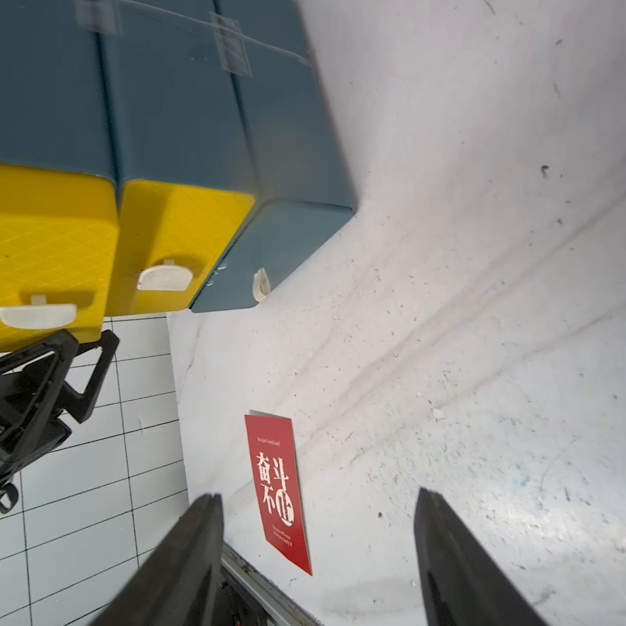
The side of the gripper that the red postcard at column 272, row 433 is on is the left.
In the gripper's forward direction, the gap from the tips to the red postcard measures 9 in.
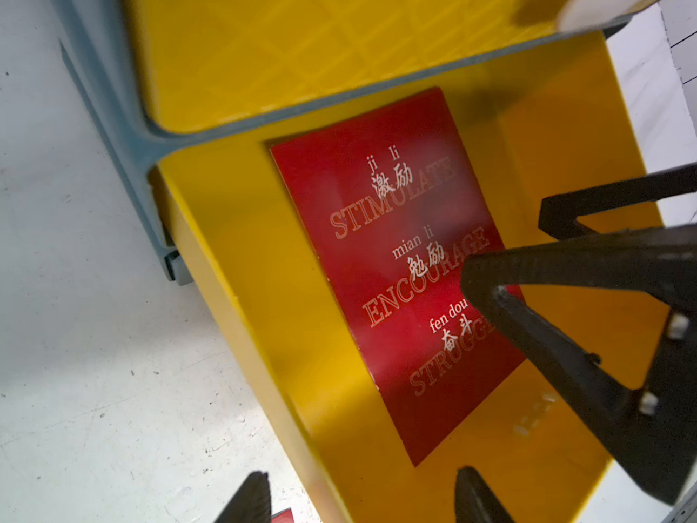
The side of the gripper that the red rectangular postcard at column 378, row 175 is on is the right.
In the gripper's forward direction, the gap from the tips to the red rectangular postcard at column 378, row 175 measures 4 in.
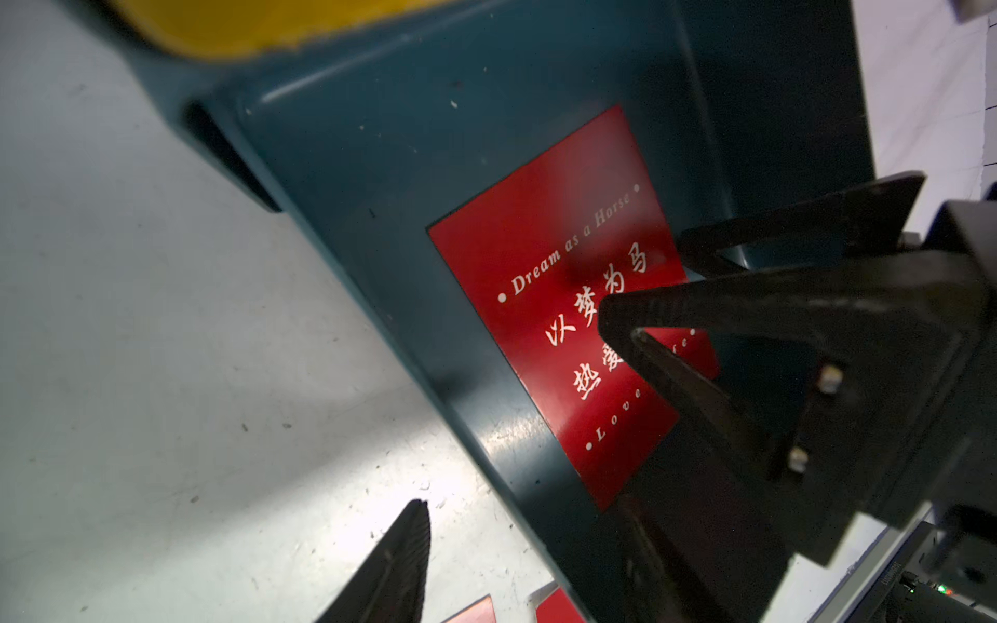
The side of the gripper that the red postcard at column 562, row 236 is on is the right.
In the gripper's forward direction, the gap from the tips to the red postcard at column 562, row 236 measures 3 in.
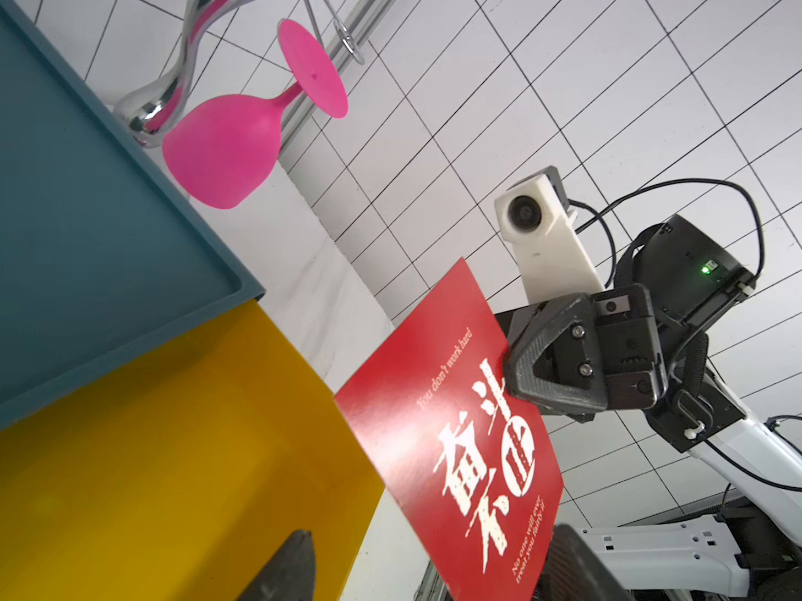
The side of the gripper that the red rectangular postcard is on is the right.
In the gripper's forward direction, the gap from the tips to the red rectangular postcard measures 2 in.
